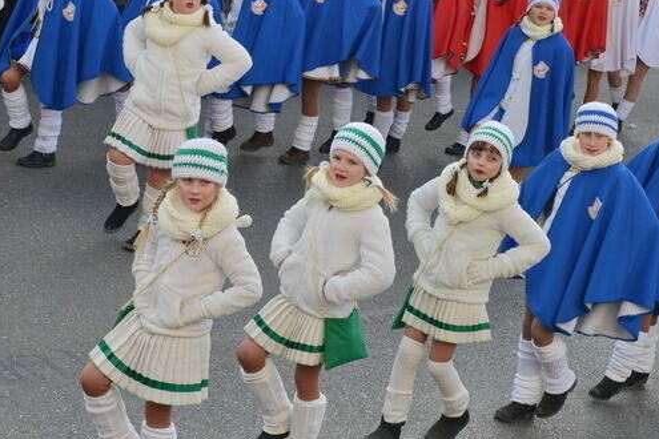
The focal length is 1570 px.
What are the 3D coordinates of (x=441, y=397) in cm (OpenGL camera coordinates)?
(51, -82, -721)

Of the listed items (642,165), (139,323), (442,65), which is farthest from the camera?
(442,65)

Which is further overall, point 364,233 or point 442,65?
point 442,65

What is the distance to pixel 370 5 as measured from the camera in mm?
11420

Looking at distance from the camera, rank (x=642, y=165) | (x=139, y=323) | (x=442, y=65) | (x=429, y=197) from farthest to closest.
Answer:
(x=442, y=65)
(x=642, y=165)
(x=429, y=197)
(x=139, y=323)

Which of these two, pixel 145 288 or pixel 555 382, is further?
pixel 555 382

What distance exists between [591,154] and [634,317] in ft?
2.78

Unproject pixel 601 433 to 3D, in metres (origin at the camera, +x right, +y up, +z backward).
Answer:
(1.37, -1.08, -7.89)

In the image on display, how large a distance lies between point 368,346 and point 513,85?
10.9 feet

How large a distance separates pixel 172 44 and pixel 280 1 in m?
2.39

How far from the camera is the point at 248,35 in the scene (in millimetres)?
10958

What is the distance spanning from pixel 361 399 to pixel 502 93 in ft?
13.3

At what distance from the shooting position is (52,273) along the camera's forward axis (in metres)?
8.23

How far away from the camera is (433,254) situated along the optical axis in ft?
22.5

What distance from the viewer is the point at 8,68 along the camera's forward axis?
9.89 meters

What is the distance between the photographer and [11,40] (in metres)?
9.82

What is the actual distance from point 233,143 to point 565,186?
4330 millimetres

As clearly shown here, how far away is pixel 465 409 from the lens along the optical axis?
280 inches

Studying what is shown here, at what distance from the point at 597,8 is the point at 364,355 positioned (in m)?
8.53

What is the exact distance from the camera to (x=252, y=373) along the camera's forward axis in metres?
6.35

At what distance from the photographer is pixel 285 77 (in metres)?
11.0

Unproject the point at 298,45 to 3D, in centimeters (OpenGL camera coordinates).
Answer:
(-21, 122, -1099)

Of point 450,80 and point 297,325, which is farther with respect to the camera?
point 450,80
